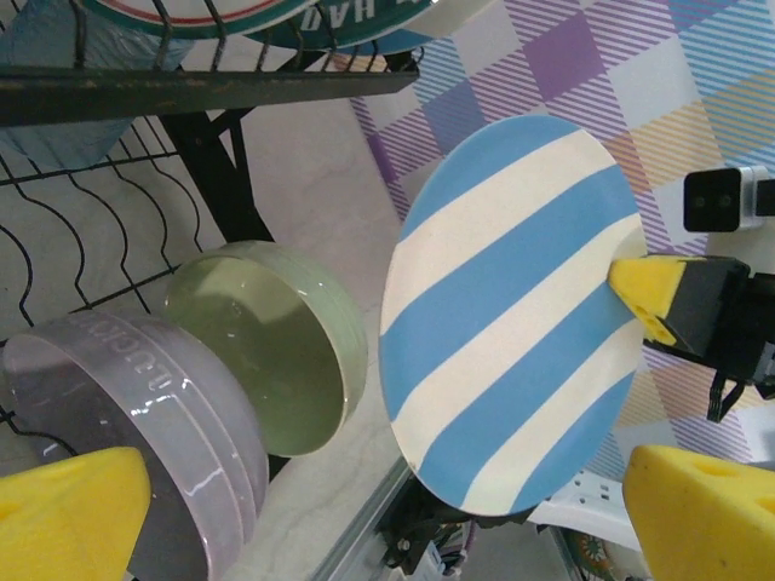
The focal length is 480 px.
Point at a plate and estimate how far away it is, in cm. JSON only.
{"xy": [510, 344], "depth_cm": 23.7}
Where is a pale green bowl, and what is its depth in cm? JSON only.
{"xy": [283, 326], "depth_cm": 37.1}
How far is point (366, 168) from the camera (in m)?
0.72
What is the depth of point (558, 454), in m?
0.27
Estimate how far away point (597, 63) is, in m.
0.65
